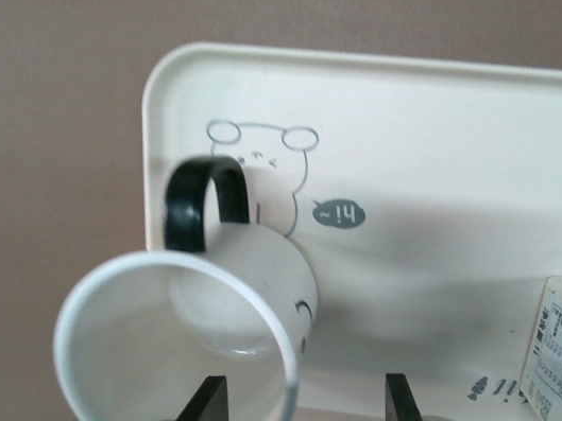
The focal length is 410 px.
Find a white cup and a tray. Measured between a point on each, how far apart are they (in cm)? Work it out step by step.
White cup: at (155, 321), depth ≈ 21.5 cm
Tray: at (433, 187), depth ≈ 21.1 cm
Gap in the image plane ≈ 16.1 cm
Depth gap = 21.5 − 21.1 = 0.4 cm
Straight-line distance = √(gap in the image plane² + depth gap²) = √(16.1² + 0.4²) = 16.1 cm
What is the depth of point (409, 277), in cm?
22.3
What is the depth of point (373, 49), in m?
0.201
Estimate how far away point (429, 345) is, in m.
0.230
